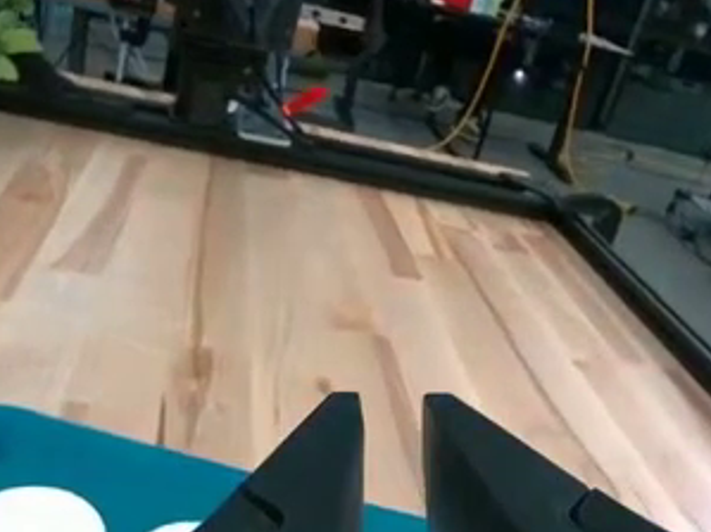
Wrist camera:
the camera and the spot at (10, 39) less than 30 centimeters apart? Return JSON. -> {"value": false}
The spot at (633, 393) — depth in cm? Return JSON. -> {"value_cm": 49.7}
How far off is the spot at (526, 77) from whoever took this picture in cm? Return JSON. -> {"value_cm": 422.4}
